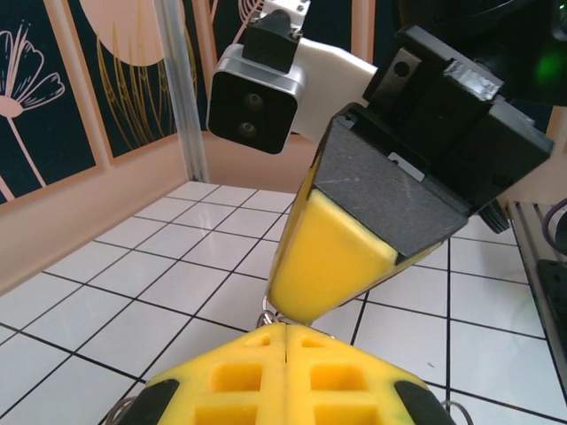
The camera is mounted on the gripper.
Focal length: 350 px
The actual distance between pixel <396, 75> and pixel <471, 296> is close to 0.41 m.
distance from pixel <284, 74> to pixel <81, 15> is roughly 0.65 m
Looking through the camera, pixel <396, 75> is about 0.13 m away.
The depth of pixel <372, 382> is 0.06 m.
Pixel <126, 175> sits 0.75 m from the camera.
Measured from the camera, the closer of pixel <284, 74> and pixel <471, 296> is pixel <284, 74>.
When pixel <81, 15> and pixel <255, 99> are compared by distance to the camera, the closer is pixel <255, 99>.
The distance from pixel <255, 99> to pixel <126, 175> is 0.67 m.
